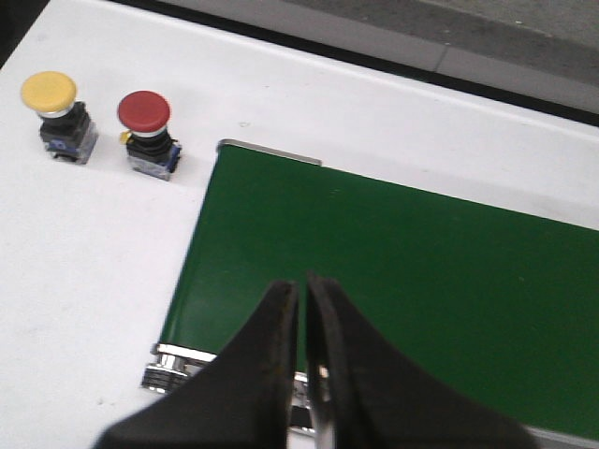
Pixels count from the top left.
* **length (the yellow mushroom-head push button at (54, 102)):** 7.9cm
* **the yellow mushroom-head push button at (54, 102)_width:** 3.7cm
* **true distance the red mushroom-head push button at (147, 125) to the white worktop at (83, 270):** 12.3cm
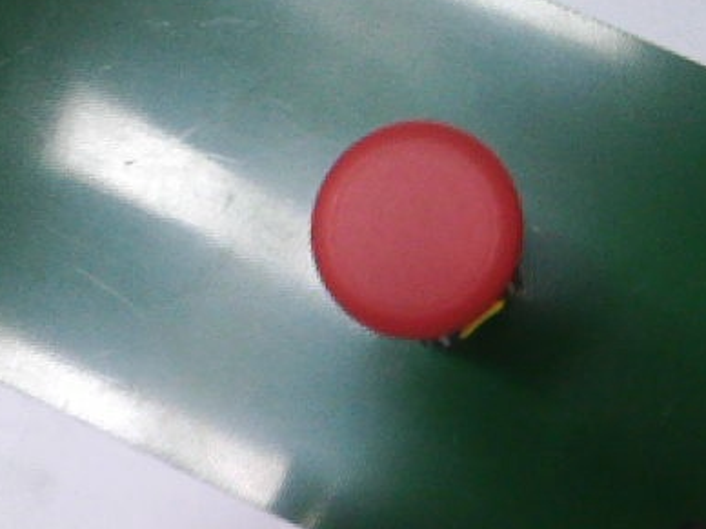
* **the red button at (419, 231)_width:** 3.0cm
